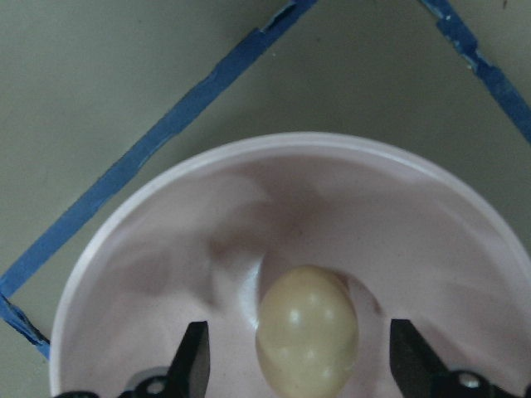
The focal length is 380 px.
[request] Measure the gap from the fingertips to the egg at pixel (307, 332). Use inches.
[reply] 0.4
